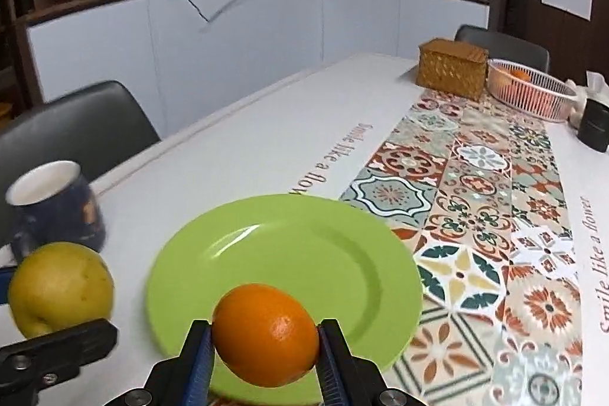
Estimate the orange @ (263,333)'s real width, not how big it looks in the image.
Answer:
about 30 mm
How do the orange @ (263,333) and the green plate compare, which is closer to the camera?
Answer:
the orange
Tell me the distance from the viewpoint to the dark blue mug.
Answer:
about 278 mm
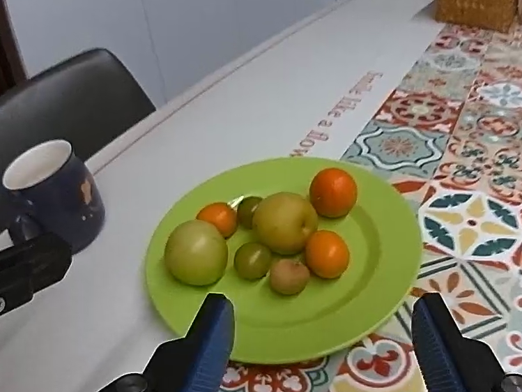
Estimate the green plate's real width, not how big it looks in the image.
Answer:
about 213 mm
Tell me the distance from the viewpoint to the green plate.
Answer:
about 280 mm
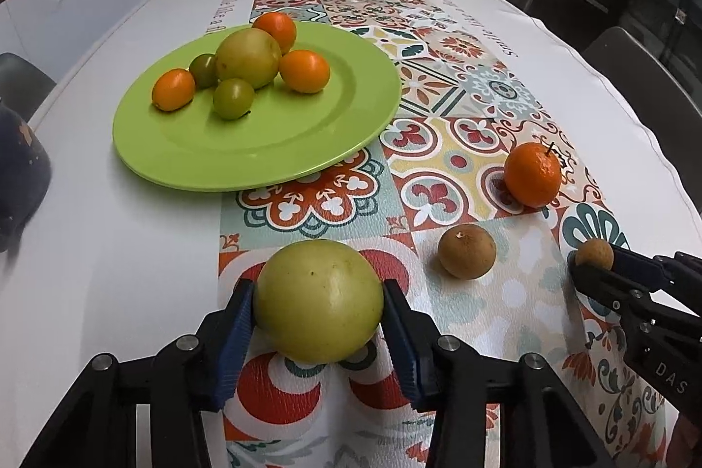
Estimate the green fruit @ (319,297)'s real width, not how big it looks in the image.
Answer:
about 43 mm
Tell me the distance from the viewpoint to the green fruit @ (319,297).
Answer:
about 91 mm
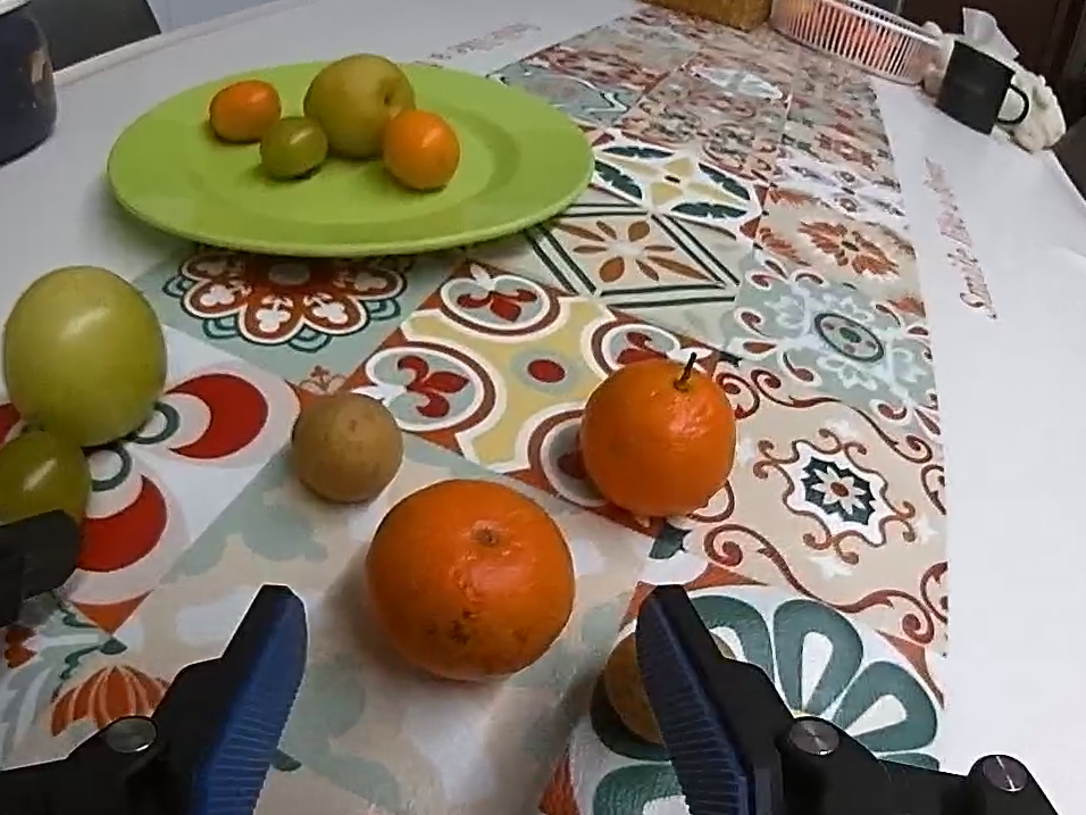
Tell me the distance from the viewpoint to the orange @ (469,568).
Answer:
about 124 mm
